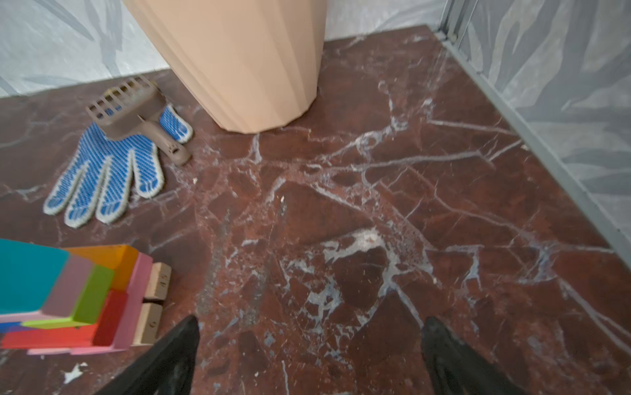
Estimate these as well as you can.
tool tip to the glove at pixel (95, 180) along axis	17.3 cm.
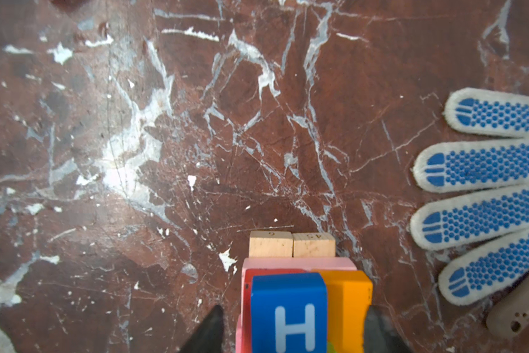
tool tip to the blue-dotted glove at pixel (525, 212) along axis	7.1 cm.
